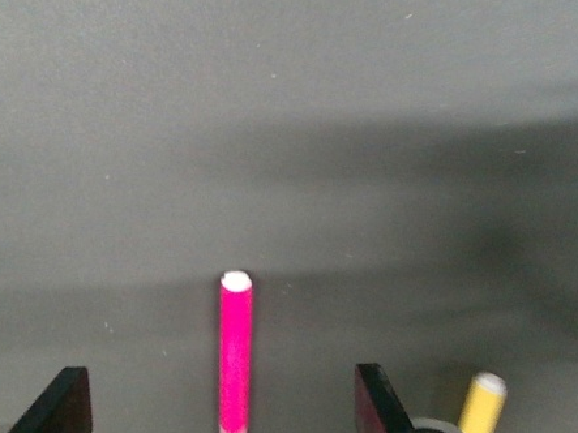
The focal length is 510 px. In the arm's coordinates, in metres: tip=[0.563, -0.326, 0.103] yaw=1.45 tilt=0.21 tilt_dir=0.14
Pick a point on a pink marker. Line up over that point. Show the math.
Pink marker: pixel (235, 284)
Spot straight below the gripper: (224, 275)
Error right in the image ~ 0.005 m
Error up in the image ~ -0.003 m
Image right, in the arm's axes = (cos(yaw), sin(yaw)) = (cos(1.45), sin(1.45)) = (0.121, 0.993)
Image up, in the arm's axes = (-sin(yaw), cos(yaw)) = (-0.993, 0.121)
Move = error right * image right + error up * image up = 0.005 * (0.121, 0.993) + (-0.003) * (-0.993, 0.121) = (0.004, 0.005) m
Target = tip + move = (0.563, -0.326) + (0.004, 0.005) = (0.567, -0.321) m
Length of the move = sqrt(0.004**2 + 0.005**2) = 0.006 m
Lined up before moving (within 0.02 m)? 0.006 < 0.02, so yes
